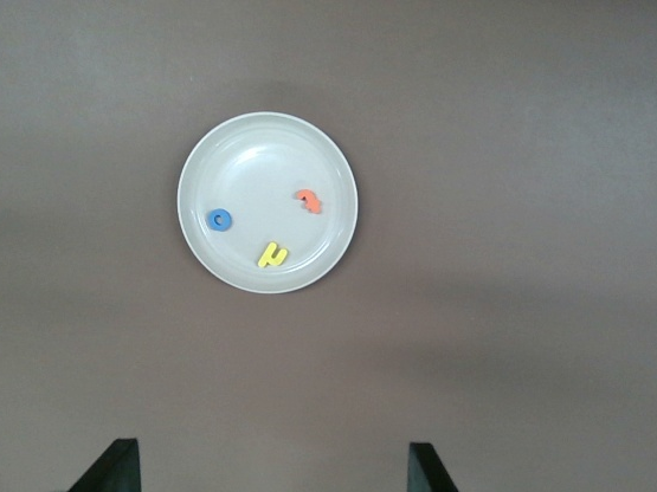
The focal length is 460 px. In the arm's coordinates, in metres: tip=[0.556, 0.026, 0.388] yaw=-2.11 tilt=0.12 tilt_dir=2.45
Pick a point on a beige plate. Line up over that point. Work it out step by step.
Beige plate: at (258, 160)
Going straight down, the gripper lands at: (302, 259)
Error right in the picture ≈ -0.047 m
Error up in the picture ≈ 0.114 m
Picture right, in the arm's axes = (cos(yaw), sin(yaw)) = (cos(-2.11), sin(-2.11)) = (-0.513, -0.858)
Picture up, in the arm's axes = (-sin(yaw), cos(yaw)) = (0.858, -0.513)
Move = error right × picture right + error up × picture up = -0.047 × (-0.513, -0.858) + 0.114 × (0.858, -0.513) = (0.122, -0.018) m
New position = tip + move = (0.556, 0.026) + (0.122, -0.018) = (0.678, 0.008) m
Distance to move = √(0.122² + (-0.018)²) = 0.123 m
Lined up to begin with (within 0.02 m)? 0.123 ≥ 0.02, so no
